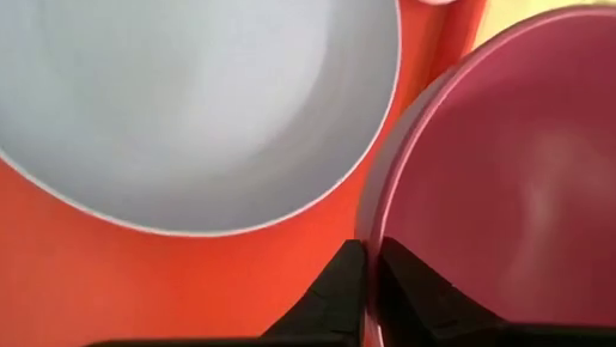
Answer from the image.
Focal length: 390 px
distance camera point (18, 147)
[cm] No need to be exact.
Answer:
19 centimeters
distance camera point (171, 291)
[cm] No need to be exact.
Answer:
24 centimeters
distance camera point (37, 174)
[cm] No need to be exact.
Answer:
19 centimeters
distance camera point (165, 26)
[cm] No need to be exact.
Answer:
24 centimeters
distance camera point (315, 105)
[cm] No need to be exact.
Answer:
27 centimeters
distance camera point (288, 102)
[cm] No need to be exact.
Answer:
27 centimeters
